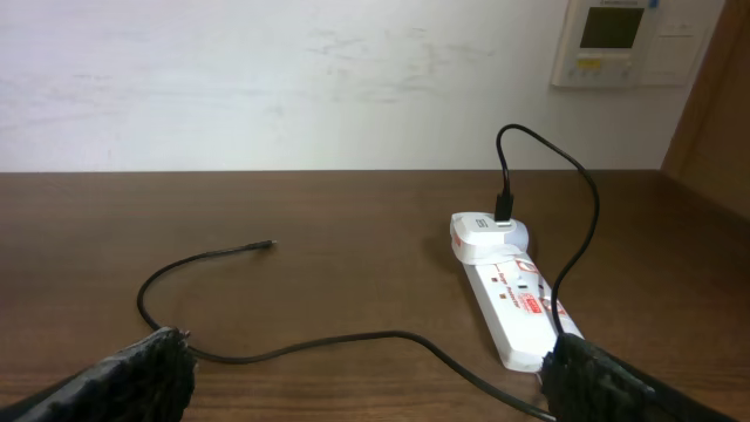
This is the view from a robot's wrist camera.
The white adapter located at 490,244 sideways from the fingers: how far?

111 millimetres right

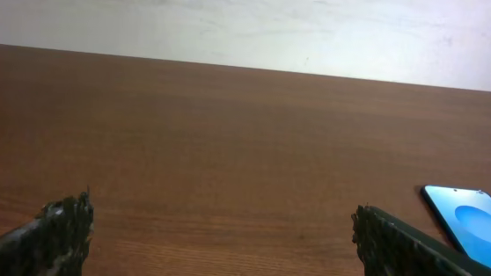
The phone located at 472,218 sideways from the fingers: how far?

263 millimetres right

